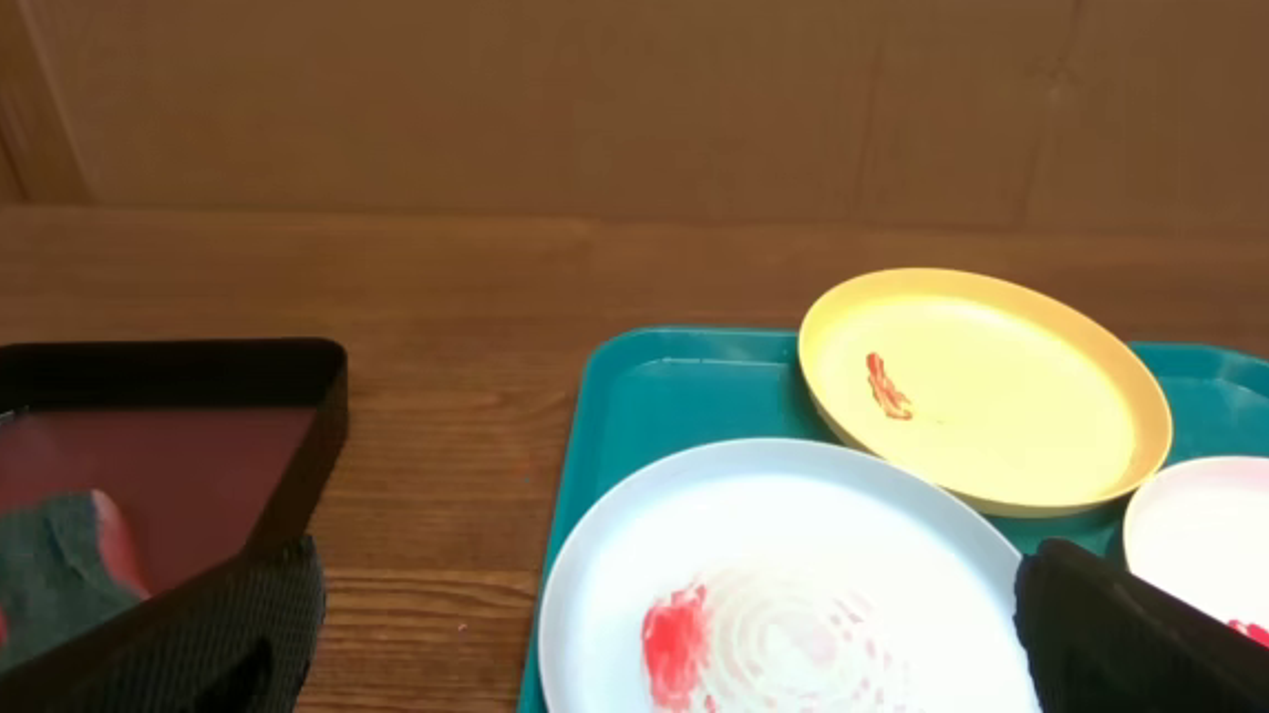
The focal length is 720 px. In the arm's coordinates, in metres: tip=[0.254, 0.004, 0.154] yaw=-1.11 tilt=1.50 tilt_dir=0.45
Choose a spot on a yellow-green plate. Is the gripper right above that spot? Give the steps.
Yellow-green plate: at (973, 381)
Going straight down, the gripper lands: below the image
Gap right in the image: about 0.177 m
Gap up in the image: about 0.264 m
Image right, in the arm's axes = (cos(yaw), sin(yaw)) = (cos(-1.11), sin(-1.11)) = (0.445, -0.896)
Image up, in the arm's axes = (-sin(yaw), cos(yaw)) = (0.896, 0.445)
Move = gap right * image right + gap up * image up = 0.177 * (0.445, -0.896) + 0.264 * (0.896, 0.445) = (0.315, -0.041) m
Goal = tip + move = (0.254, 0.004) + (0.315, -0.041) = (0.569, -0.037) m
Distance to move = sqrt(0.315^2 + (-0.041)^2) = 0.318 m
Lined up (within 0.02 m)? 0.318 >= 0.02, so no
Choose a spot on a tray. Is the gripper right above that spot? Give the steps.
Tray: at (687, 388)
Going straight down, the gripper lands: below the image
Gap right in the image: about 0.017 m
Gap up in the image: about 0.265 m
Image right, in the arm's axes = (cos(yaw), sin(yaw)) = (cos(-1.11), sin(-1.11)) = (0.445, -0.896)
Image up, in the arm's axes = (-sin(yaw), cos(yaw)) = (0.896, 0.445)
Move = gap right * image right + gap up * image up = 0.017 * (0.445, -0.896) + 0.265 * (0.896, 0.445) = (0.245, 0.103) m
Goal = tip + move = (0.254, 0.004) + (0.245, 0.103) = (0.499, 0.107) m
Distance to move = sqrt(0.245^2 + 0.103^2) = 0.266 m
Lined up (within 0.02 m)? 0.266 >= 0.02, so no
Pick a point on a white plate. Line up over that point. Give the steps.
White plate: at (776, 570)
Going straight down, the gripper lands: below the image
Gap right in the image: about 0.050 m
Gap up in the image: about 0.137 m
Image right, in the arm's axes = (cos(yaw), sin(yaw)) = (cos(-1.11), sin(-1.11)) = (0.445, -0.896)
Image up, in the arm's axes = (-sin(yaw), cos(yaw)) = (0.896, 0.445)
Move = gap right * image right + gap up * image up = 0.050 * (0.445, -0.896) + 0.137 * (0.896, 0.445) = (0.145, 0.016) m
Goal = tip + move = (0.254, 0.004) + (0.145, 0.016) = (0.399, 0.020) m
Distance to move = sqrt(0.145^2 + 0.016^2) = 0.146 m
Already lined up (within 0.02 m)? 0.146 >= 0.02, so no
